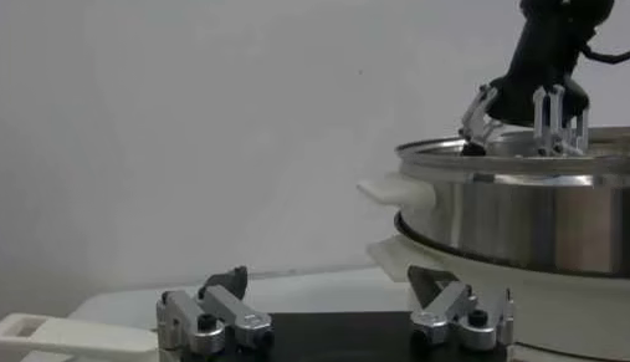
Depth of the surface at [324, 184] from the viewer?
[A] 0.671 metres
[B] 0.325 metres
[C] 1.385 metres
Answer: A
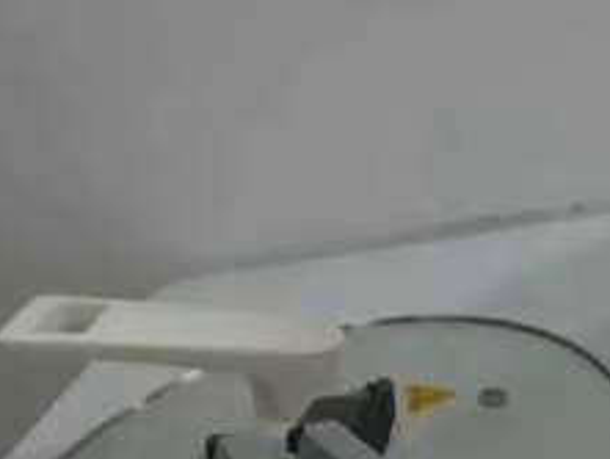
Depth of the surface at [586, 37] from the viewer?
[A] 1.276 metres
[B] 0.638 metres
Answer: B
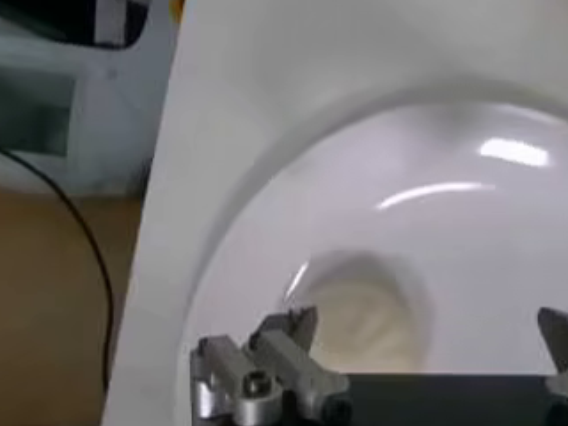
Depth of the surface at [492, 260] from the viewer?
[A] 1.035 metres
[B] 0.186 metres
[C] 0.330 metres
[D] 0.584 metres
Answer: C
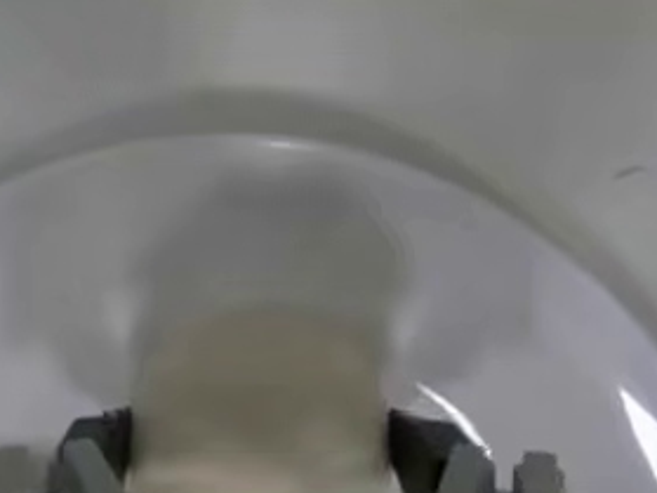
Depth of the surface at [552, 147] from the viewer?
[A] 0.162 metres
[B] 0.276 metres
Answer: B
